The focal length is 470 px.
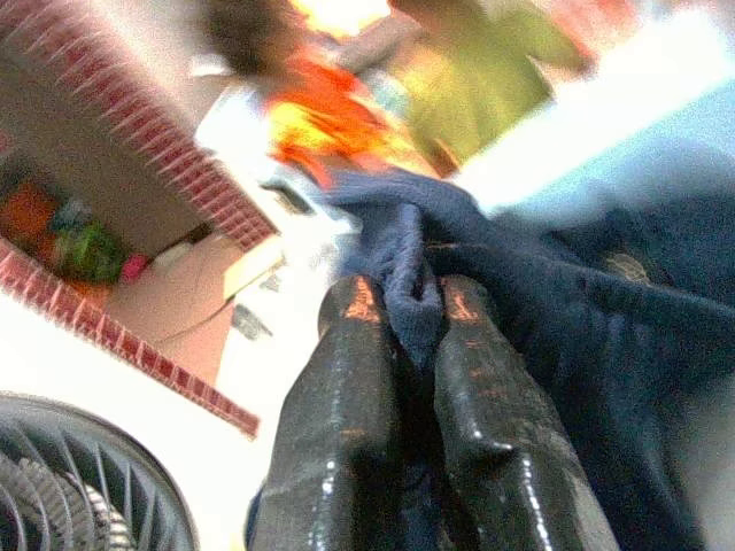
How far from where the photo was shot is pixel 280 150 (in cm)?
107.9

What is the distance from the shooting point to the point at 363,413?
0.057 meters

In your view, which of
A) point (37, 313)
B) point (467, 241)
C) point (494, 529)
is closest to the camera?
point (494, 529)

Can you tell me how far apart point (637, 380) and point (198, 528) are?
33.2 cm

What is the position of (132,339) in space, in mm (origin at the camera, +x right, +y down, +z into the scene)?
(-507, 134, 981)

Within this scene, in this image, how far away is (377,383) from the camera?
61 mm

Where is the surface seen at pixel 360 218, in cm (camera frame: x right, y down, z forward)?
(-0.2, -1.2, 9.5)

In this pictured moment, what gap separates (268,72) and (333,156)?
0.212m

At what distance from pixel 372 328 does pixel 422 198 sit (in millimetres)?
35

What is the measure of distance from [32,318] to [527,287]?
3.290 ft

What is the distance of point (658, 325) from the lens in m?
0.111

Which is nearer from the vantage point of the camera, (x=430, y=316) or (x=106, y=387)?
(x=430, y=316)

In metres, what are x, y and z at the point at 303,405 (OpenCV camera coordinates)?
(-0.009, 0.017, 0.059)

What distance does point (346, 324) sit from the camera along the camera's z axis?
0.069m

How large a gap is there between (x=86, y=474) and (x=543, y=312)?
11.68 inches

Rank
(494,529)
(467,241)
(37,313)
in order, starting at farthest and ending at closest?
(37,313)
(467,241)
(494,529)

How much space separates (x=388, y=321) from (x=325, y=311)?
1.1 centimetres

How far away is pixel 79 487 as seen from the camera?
273 millimetres

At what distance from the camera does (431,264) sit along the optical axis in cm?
9.2

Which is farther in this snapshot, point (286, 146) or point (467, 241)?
point (286, 146)

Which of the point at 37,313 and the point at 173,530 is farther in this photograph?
the point at 37,313

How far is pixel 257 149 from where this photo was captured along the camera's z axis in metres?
1.036

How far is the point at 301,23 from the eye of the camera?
0.912 meters
